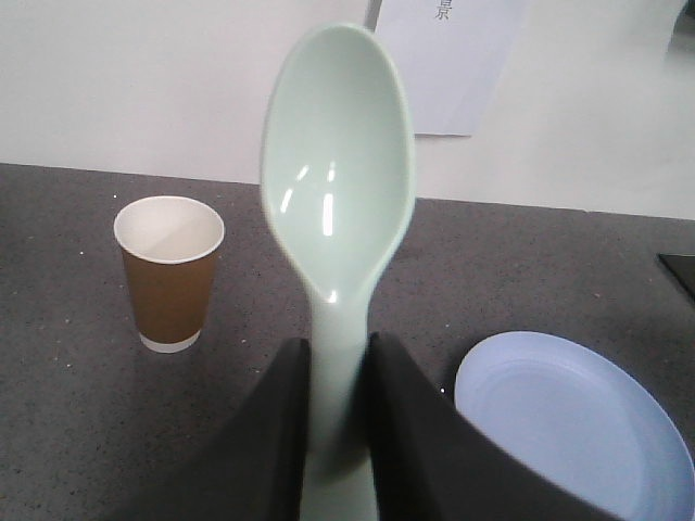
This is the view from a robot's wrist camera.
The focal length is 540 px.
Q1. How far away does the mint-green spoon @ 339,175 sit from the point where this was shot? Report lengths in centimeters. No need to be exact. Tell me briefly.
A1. The mint-green spoon @ 339,175 is at a depth of 13 cm.

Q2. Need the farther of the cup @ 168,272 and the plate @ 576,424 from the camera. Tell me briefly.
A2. Comparing the cup @ 168,272 with the plate @ 576,424, the object at greater depth is the plate.

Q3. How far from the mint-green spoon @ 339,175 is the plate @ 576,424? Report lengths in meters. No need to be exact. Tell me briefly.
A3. Measured point to point, the plate @ 576,424 and the mint-green spoon @ 339,175 are 0.50 m apart.

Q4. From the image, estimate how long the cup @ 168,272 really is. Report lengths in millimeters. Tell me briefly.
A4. At its longest, the cup @ 168,272 measures roughly 143 mm.

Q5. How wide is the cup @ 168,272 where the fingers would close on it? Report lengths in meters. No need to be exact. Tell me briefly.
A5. From the image, the width of the cup @ 168,272 is estimated at 0.08 m.

